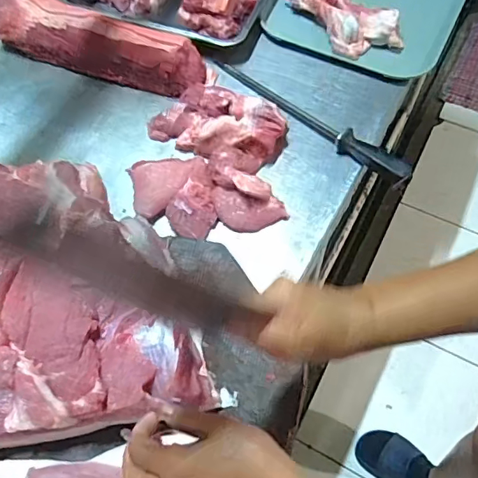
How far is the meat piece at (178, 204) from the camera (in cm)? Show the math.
Endpoints: (133, 199), (212, 199)
Physical size ≈ 12.3 cm
Apparent size = 212 − 133 = 79 px
Focal length ≈ 470 px
Distance from the camera = focal length × physical size / apparent size = 470 × 12.3 / 79 = 73.2 cm
